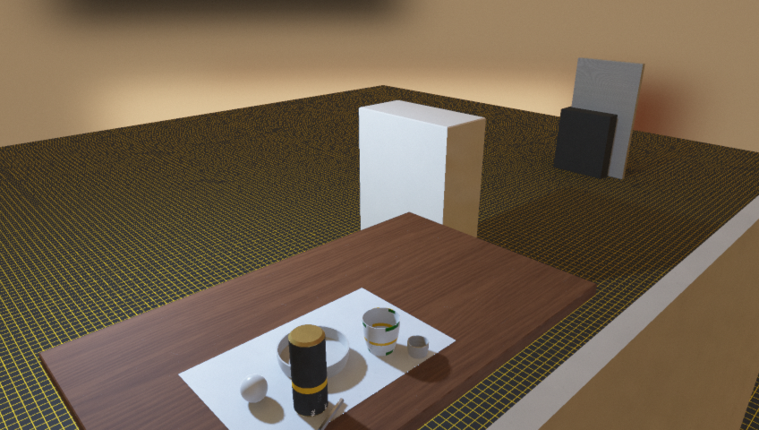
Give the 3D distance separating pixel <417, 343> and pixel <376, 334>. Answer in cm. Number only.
9.1
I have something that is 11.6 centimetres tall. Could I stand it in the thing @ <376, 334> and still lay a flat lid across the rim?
No.
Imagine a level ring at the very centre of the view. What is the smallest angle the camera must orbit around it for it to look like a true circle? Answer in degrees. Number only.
67
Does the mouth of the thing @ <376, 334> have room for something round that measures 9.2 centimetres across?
No.
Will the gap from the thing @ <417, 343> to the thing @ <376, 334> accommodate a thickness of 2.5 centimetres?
No.
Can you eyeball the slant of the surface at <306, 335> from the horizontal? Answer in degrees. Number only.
0
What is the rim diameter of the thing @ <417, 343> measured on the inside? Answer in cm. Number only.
3.4
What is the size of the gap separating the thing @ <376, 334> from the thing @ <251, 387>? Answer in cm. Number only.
18.3
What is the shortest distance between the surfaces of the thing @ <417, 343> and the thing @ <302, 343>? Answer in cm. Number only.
17.2
